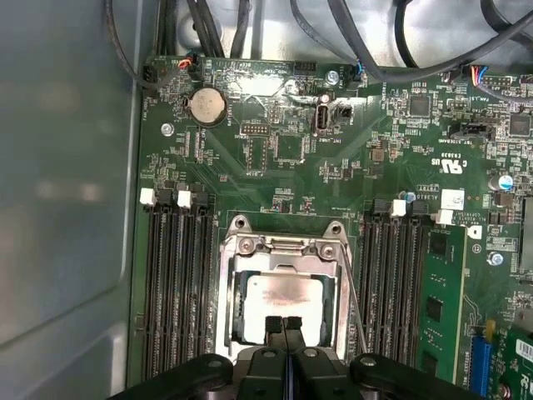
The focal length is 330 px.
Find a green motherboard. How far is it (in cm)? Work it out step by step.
Position in the image: (296, 147)
Endpoints: (135, 220), (522, 234)
Span in the image = √((522 − 135)² + (234 − 220)²) = 387 px
Physical span ≈ 22.4 cm
Distance from the camera = focal length × physical span / span in the image = 330 × 22.4 / 387 = 19.1 cm
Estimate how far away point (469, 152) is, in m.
0.19
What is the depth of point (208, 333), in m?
0.19
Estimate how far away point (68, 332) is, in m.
0.14
